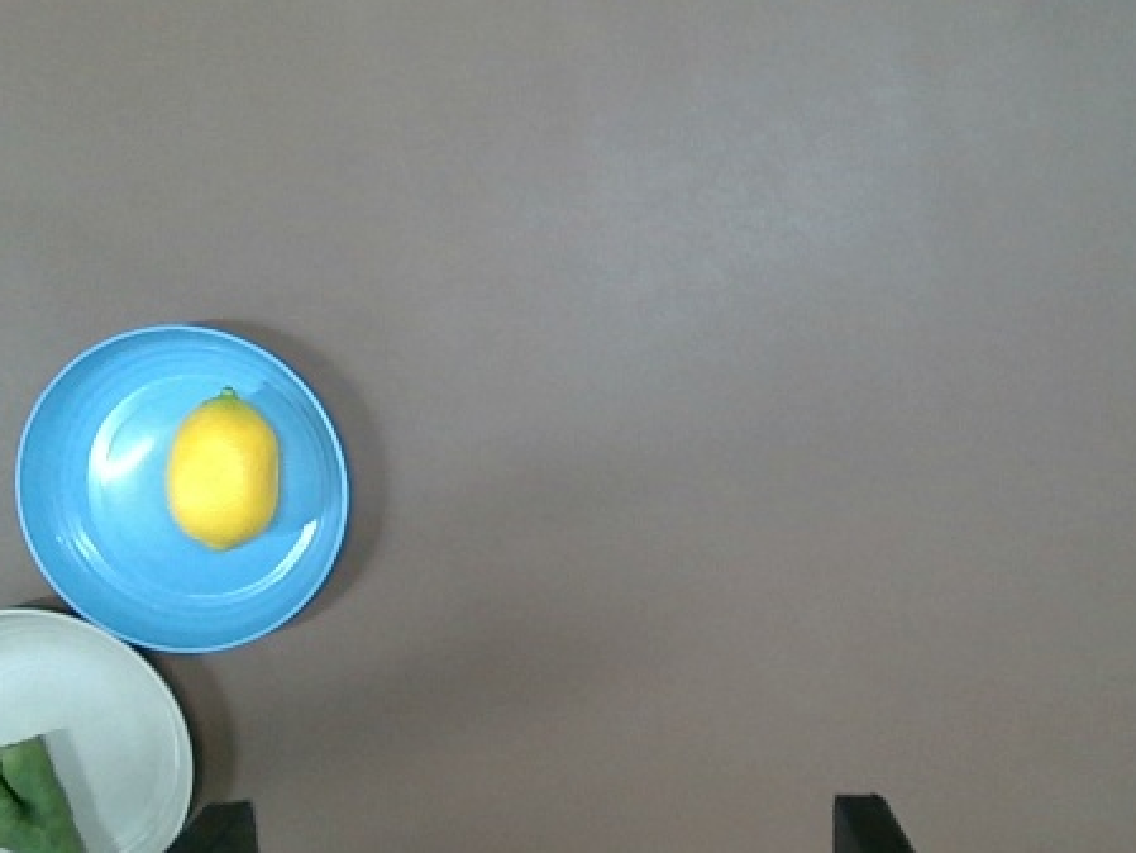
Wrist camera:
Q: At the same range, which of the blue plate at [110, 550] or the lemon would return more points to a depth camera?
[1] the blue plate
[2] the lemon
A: 1
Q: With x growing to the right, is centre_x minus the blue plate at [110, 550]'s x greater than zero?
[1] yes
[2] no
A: 1
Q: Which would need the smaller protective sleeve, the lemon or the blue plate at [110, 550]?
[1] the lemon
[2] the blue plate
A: 1
